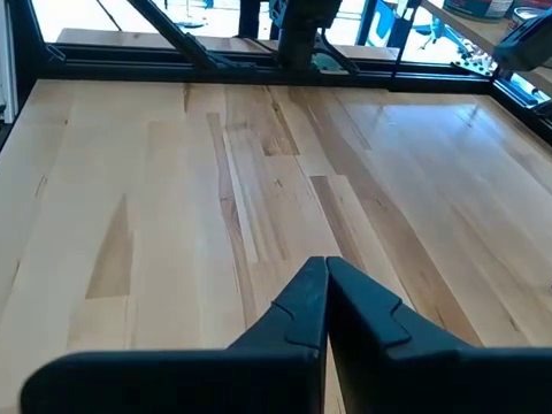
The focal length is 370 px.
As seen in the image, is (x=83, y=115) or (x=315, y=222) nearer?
(x=315, y=222)

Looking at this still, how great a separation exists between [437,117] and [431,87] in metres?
0.096

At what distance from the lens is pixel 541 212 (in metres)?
0.427

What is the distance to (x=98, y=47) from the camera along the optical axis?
574 mm

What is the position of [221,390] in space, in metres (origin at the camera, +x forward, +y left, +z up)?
(0.036, 0.005, -0.018)

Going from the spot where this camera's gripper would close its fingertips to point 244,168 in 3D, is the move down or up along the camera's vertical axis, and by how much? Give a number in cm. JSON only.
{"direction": "up", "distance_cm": 6.2}

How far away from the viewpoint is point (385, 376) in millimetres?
56

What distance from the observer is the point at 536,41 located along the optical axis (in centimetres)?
24.8

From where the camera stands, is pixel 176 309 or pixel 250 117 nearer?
pixel 176 309

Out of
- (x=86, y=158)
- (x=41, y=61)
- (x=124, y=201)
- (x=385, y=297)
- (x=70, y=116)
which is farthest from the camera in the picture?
(x=41, y=61)

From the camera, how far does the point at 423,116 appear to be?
569 mm

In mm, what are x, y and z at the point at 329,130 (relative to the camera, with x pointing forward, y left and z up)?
(505, -73, 104)

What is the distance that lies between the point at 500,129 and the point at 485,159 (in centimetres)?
10.9

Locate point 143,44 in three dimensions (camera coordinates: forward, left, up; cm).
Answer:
(60.4, 21.1, 26.0)

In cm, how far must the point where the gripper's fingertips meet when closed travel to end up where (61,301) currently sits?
25.1

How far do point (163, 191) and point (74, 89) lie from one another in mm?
247

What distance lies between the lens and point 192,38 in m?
0.524

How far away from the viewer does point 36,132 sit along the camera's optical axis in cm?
43.0

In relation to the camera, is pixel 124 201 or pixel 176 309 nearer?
pixel 176 309

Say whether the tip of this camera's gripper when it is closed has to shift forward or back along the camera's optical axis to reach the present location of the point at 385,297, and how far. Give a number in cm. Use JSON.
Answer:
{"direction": "back", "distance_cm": 3.1}

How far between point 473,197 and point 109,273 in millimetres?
395

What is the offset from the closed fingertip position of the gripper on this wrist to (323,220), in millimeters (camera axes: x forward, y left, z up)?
(269, -32, 5)

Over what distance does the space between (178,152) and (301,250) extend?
0.191 metres

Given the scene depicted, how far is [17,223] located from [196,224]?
0.150 metres

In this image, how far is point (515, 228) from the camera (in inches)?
15.73

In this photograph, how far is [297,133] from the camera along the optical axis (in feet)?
1.602

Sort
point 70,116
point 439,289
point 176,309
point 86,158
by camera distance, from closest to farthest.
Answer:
point 176,309, point 439,289, point 86,158, point 70,116
